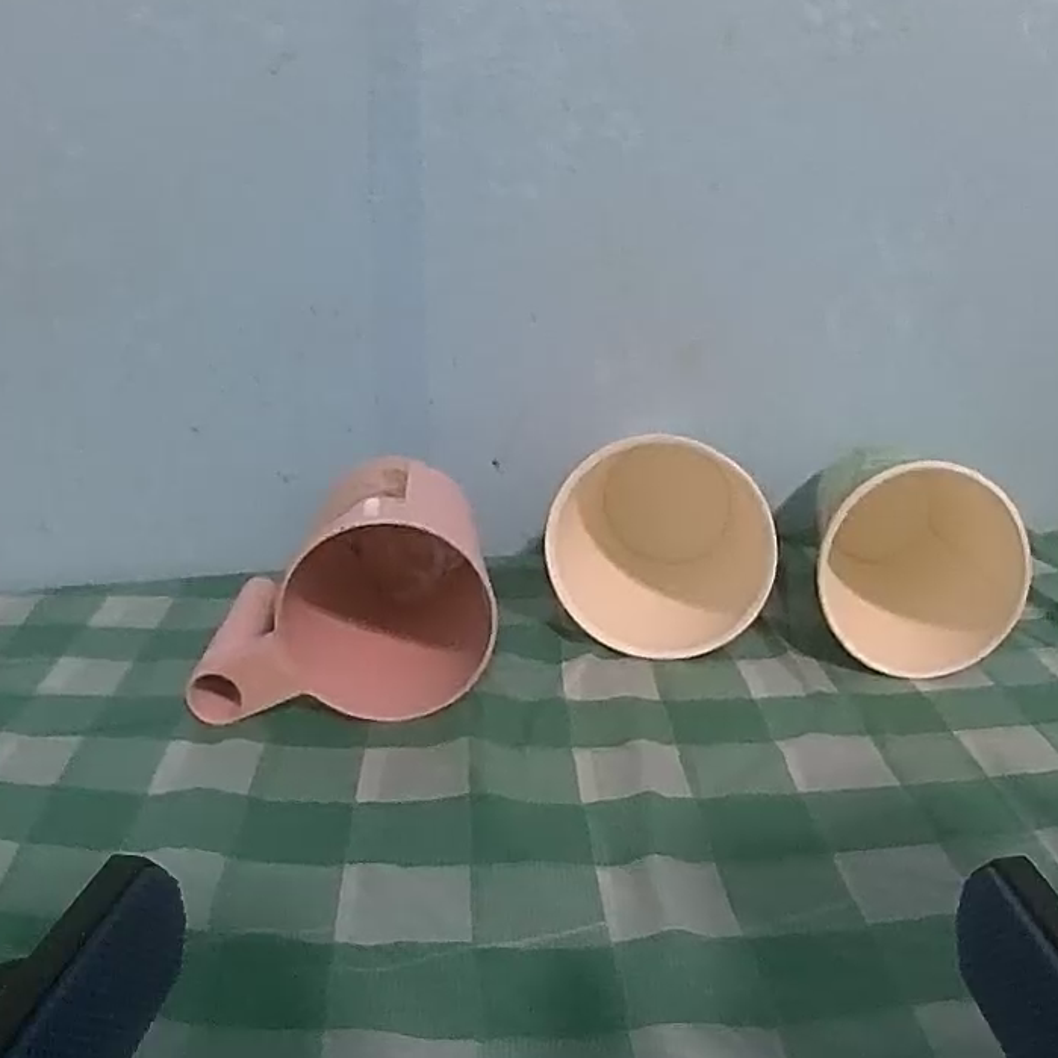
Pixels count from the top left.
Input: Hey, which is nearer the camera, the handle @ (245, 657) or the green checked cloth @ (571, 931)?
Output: green checked cloth
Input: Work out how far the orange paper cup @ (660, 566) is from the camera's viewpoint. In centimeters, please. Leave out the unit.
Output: 39.7
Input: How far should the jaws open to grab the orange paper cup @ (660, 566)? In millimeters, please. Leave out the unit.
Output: 90
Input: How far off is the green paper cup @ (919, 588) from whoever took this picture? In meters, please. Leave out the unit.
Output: 0.376
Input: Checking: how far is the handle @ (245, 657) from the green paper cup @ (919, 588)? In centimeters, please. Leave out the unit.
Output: 27.1
